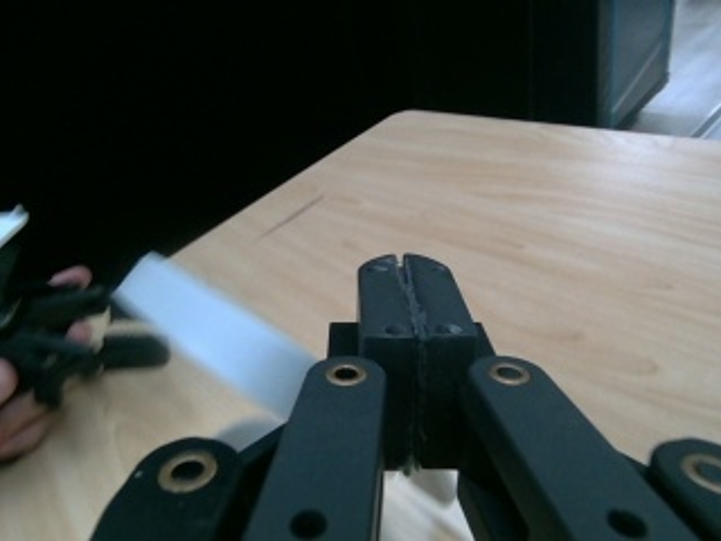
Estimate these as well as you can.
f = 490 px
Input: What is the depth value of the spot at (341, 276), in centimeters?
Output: roughly 39.1cm
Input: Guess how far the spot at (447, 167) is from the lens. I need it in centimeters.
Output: roughly 48.2cm
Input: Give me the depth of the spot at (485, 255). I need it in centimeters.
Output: roughly 36.3cm
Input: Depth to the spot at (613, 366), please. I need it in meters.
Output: roughly 0.261m
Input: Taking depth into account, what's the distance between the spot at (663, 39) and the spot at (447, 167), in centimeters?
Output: roughly 172.3cm
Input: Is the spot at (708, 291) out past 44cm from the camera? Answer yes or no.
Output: no
